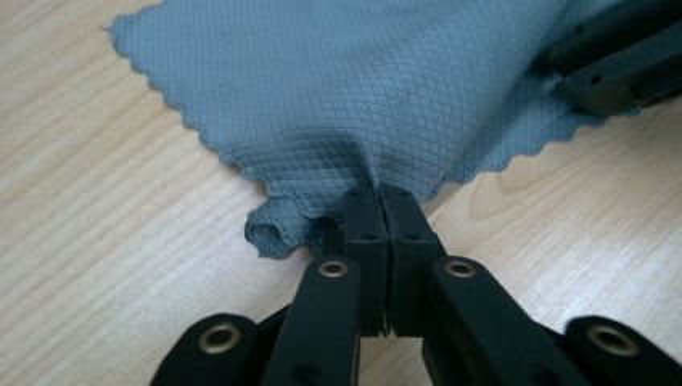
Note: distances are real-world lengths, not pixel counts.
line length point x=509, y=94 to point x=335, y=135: 77 mm.
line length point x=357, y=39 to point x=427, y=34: 53 mm.
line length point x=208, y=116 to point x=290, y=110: 43 mm.
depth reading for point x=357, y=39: 143 mm.
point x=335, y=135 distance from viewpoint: 95 mm.
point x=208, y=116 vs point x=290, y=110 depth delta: 24 mm.
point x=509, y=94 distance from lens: 131 mm.
